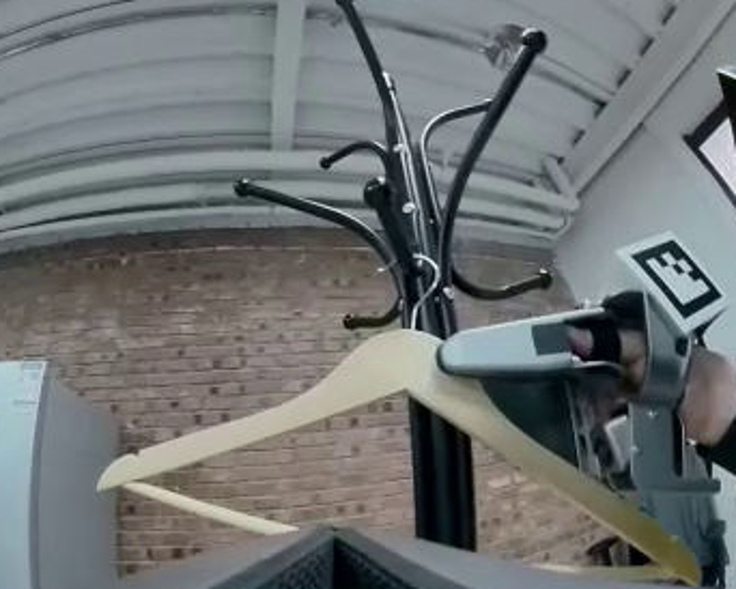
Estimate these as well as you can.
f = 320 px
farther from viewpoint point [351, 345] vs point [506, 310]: point [506, 310]
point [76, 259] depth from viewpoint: 138 centimeters
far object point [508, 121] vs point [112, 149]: point [508, 121]
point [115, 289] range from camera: 135 centimeters
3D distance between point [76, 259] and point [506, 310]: 245 centimeters
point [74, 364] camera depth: 109 centimeters
